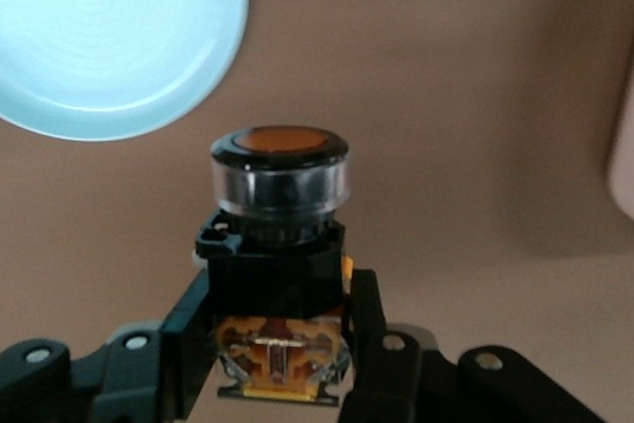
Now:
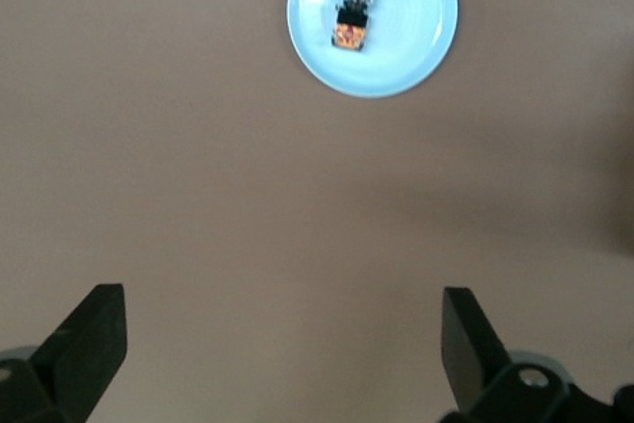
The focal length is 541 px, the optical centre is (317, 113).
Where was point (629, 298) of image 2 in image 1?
[532, 307]
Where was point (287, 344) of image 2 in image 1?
out of view
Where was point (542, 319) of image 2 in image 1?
hidden
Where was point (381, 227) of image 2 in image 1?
hidden
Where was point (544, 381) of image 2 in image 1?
on the gripper
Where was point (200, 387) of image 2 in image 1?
out of view
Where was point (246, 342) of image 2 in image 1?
out of view
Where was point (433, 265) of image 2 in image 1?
hidden
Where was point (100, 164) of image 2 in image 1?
out of view
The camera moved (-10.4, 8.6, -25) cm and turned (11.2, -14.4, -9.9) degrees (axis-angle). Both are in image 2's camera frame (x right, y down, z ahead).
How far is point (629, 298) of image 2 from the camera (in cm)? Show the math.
Same point in image 1: (532, 307)
Lens distortion: small
With the camera's turn undone = (532, 307) rotated by (-11.2, 14.4, 9.9) degrees = (689, 538)
Parallax in y = 538 − 298 = 240 px
Pixels from centre = 538 − 113 = 425 px
Depth = (focal length × move down − pixels from centre × move ahead) / parallax = (541 × 8.6 − 425 × (-25)) / 240 = (4652.6 − (-10625)) / 240 = 15277.6 / 240 = 63.7 cm
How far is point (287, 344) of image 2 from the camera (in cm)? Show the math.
Same point in image 1: out of view, so can't triangulate
Estimated depth ≈ 67.6 cm
